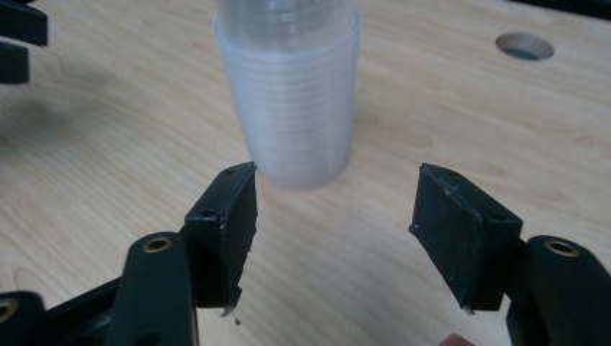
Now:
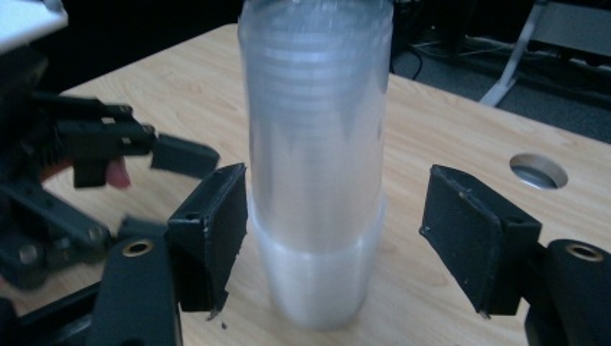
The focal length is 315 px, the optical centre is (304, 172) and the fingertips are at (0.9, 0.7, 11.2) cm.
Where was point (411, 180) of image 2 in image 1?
[394, 62]
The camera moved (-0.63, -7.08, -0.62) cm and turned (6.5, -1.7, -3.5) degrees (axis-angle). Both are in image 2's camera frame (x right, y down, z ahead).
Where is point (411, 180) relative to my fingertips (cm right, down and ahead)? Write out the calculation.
In image 1: (394, 62)
Lens distortion: small
Corrected for the turn = (394, 62) rotated by (-6.5, 1.7, 3.5) degrees = (407, 106)
Disparity in y = 106 − 180 = -74 px
Pixels from centre = 106 − 172 = -66 px
Depth = (focal length × move down − pixels from centre × move ahead) ÷ disparity = (315 × (-7.08) − (-66) × (-0.62)) ÷ (-74) = (-2230.2 − 40.92) ÷ (-74) = -2271.12 ÷ (-74) = 30.7 cm
Right of the camera = (x − centre x) × depth ÷ focal length = (411 − 304) × 30.7 ÷ 315 = 10.4 cm
Down from the camera = (y − centre y) × depth ÷ focal length = (180 − 172) × 30.7 ÷ 315 = 0.8 cm
From the fingertips = (right, down, depth) − fingertips = (10.4, 0.8, 30.7) − (0.9, 0.7, 11.2) = (9.5, 0.1, 19.5) cm
Would closing now pinch that exact spot? no
